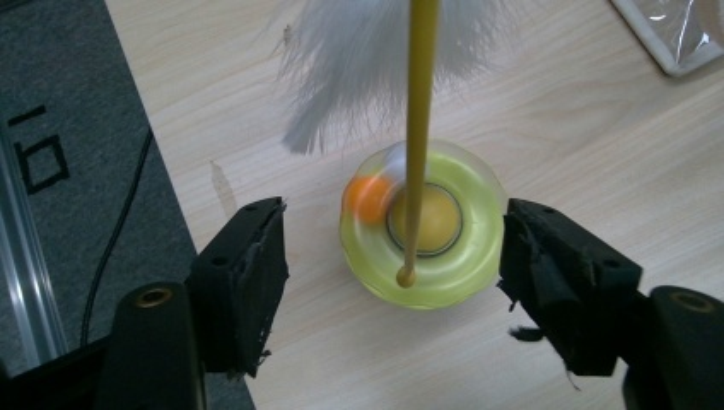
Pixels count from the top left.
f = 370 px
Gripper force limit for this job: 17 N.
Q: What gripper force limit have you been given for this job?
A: The gripper force limit is 17 N.
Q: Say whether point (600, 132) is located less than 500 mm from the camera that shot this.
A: yes
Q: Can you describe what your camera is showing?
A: My two black gripper fingers are on either side of a round yellow-green object on a light wooden surface, with a yellow stick and white feathery fluff above it and a dark grey area to the left.
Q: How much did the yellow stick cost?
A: Can't tell from a photo.
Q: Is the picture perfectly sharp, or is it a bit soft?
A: A bit soft and grainy.
